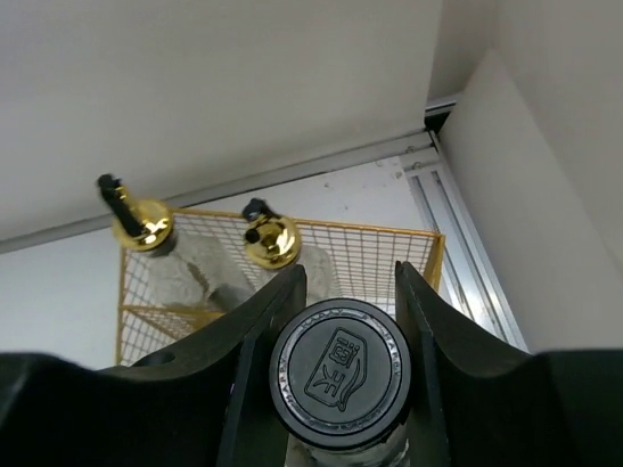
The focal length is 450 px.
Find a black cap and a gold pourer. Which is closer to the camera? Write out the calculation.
Black cap: at (339, 361), depth ≈ 9.6 cm
Gold pourer: at (271, 234), depth ≈ 27.0 cm
Depths: 9.6 < 27.0
Answer: black cap
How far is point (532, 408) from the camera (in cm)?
3.8
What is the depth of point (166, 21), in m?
0.42
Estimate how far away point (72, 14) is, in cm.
39.2
